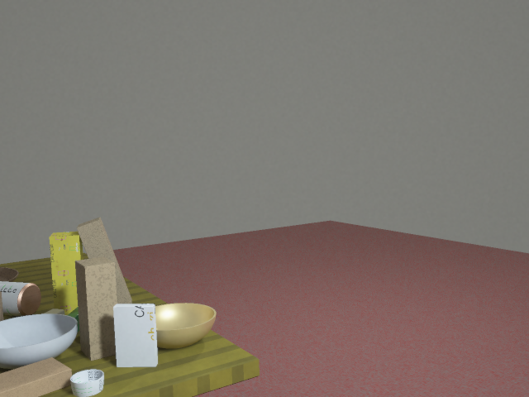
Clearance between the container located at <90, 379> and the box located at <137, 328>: 5.2 cm
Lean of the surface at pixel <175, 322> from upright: 46°
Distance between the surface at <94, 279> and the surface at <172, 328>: 18.7 cm
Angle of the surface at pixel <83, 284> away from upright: 0°
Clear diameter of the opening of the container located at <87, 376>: 4.2 cm
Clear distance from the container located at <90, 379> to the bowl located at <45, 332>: 7.8 cm
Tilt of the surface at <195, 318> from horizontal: 53°
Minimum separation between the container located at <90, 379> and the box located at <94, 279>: 8.0 cm
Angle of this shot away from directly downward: 84°
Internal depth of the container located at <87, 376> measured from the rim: 1.6 cm
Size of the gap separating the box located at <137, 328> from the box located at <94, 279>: 3.8 cm
